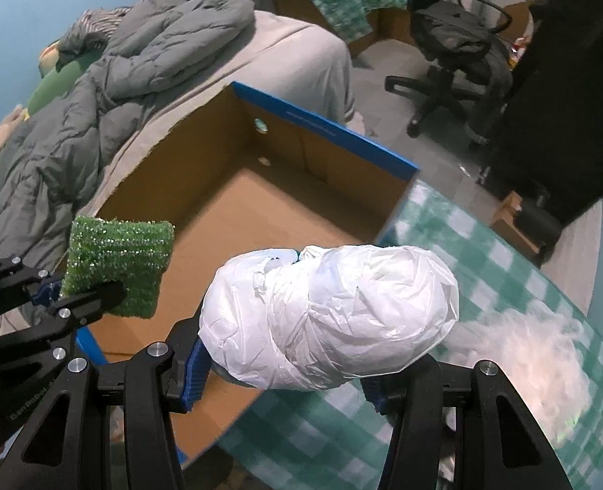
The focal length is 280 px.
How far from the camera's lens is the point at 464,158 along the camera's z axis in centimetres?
113.5

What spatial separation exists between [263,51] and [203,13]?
278 millimetres

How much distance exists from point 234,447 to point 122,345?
162 millimetres

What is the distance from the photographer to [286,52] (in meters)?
0.829

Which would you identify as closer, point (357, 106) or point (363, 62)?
point (357, 106)

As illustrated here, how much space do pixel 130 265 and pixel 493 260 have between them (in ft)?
1.189

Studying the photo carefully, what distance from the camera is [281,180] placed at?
34.6 centimetres

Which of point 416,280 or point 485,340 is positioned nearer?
point 416,280

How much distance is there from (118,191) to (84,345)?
15.4cm

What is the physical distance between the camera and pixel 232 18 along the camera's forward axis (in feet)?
2.413

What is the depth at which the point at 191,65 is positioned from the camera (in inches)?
29.77

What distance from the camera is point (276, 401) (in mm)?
258

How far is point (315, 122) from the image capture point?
24.3 cm

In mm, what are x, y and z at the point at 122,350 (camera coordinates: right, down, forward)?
(-180, 113, 233)

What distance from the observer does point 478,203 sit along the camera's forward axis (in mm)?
1060

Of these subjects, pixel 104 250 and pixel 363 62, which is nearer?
pixel 104 250

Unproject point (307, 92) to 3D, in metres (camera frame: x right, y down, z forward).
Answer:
(0.027, -0.541, 0.903)
